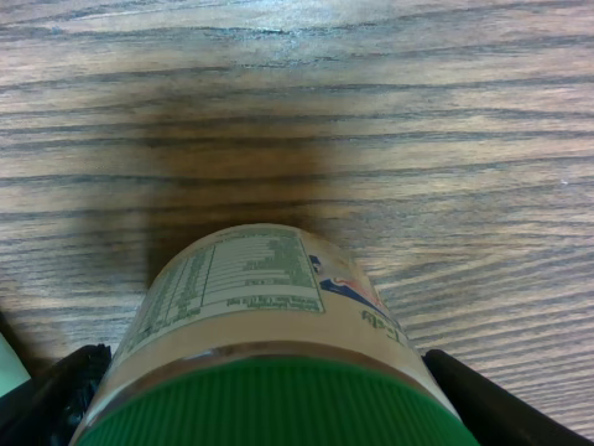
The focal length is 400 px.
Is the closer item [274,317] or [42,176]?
[274,317]

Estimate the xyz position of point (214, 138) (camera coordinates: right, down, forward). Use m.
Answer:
(-0.021, -0.022, 0.101)

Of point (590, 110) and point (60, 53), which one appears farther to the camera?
point (590, 110)

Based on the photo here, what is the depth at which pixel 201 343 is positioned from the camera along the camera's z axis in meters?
0.060

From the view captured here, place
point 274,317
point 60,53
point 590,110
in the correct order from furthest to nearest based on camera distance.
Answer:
point 590,110, point 60,53, point 274,317

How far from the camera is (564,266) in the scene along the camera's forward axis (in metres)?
0.124

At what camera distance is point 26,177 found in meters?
0.098

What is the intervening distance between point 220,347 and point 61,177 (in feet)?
0.231

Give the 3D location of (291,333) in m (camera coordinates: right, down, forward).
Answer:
(-0.001, 0.017, 0.062)

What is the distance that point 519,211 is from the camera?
117mm

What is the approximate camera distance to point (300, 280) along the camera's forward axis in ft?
0.256

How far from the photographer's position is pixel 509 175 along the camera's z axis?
11.4cm

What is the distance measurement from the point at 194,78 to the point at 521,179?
0.091 metres

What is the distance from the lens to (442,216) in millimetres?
115

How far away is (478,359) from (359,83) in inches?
3.65

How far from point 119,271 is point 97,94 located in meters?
0.047

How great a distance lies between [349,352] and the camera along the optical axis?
62mm

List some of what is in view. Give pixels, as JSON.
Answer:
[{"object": "jar", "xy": [246, 291]}]
